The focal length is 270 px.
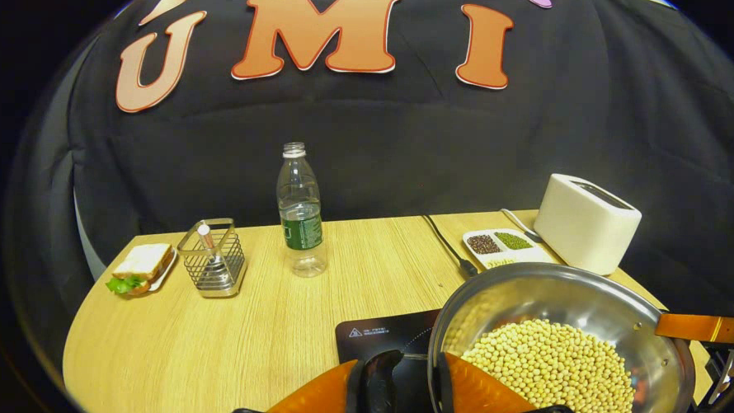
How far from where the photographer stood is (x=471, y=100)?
0.572 meters

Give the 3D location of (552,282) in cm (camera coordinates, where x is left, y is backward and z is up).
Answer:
(-20.2, -22.4, -9.0)

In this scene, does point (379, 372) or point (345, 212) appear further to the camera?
point (345, 212)

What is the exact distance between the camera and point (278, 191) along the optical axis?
37.7 cm

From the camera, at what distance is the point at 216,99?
1.660 ft

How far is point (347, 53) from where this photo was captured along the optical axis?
50.7cm

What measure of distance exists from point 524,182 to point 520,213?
11.1 cm

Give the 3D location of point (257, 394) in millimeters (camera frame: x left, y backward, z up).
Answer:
(130, -199, -225)

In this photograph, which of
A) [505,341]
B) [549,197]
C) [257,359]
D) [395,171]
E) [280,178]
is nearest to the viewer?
[505,341]

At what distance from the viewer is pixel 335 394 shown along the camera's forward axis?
0.296 feet

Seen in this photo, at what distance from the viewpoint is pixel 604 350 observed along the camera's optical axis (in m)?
0.153

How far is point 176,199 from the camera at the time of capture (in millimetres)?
598

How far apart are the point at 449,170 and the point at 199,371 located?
27.69 inches

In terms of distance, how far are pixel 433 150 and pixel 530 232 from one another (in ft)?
1.073

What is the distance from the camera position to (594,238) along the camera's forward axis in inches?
12.16

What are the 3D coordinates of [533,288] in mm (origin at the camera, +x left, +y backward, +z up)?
(-177, -229, -97)

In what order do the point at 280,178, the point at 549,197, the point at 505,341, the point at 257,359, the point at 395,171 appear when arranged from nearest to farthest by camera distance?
the point at 505,341 < the point at 257,359 < the point at 280,178 < the point at 549,197 < the point at 395,171

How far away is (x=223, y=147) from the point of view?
0.567 m

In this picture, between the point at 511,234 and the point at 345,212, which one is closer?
the point at 511,234

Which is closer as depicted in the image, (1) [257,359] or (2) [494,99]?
(1) [257,359]

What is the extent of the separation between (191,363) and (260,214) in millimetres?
482

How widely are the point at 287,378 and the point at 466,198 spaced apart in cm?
64.3

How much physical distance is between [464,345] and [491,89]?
632mm
